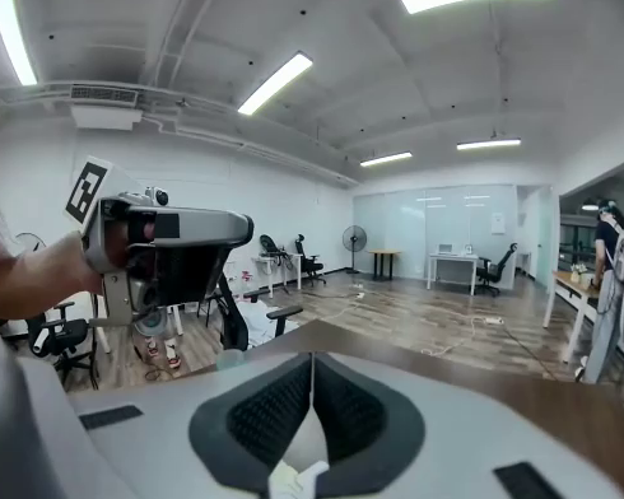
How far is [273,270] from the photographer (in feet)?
13.445

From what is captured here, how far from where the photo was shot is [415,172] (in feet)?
15.072

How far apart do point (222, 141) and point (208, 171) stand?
0.590 meters

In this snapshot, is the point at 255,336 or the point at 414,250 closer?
the point at 255,336

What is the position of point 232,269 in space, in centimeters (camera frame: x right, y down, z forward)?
(-143.7, 35.0, 330.9)

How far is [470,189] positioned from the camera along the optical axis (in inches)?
143.94

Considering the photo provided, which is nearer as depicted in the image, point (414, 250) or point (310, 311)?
point (310, 311)

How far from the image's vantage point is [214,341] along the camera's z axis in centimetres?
195.2

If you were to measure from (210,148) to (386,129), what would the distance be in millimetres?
3811

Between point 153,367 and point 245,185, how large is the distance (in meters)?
3.327

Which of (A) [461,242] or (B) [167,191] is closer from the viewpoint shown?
(B) [167,191]

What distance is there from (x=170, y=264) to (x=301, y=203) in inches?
183.10

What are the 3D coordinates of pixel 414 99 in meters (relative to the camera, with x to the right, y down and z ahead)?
(1.939, -2.879, 2.901)

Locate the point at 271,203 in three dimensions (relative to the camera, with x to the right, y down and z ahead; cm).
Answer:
(-87.0, -101.5, 408.4)

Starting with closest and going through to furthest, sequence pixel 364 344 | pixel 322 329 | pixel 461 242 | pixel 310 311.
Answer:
pixel 364 344 < pixel 322 329 < pixel 310 311 < pixel 461 242

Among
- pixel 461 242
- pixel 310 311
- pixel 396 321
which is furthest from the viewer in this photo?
pixel 461 242

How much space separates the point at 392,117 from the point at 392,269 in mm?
3796

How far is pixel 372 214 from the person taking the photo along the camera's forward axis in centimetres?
555.6

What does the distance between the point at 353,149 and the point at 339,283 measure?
3669 mm

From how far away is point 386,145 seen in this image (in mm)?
4654

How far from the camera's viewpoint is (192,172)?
2926 millimetres

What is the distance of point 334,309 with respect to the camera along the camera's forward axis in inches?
116.17

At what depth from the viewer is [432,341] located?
1809 millimetres
